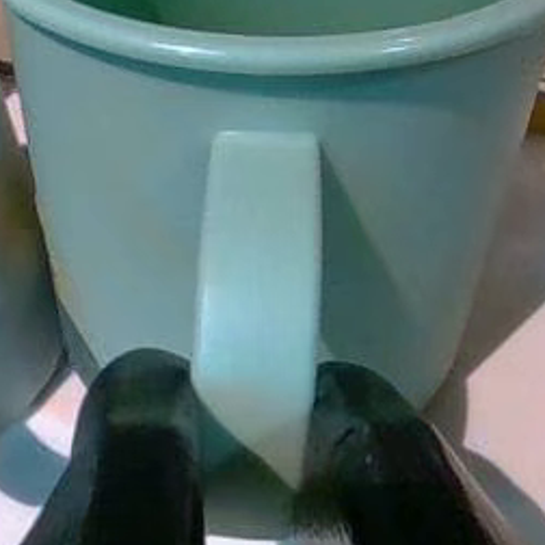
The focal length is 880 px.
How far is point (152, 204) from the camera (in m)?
0.124
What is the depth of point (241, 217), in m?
0.095
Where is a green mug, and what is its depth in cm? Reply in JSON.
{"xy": [295, 98], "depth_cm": 10.3}
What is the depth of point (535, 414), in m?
0.151
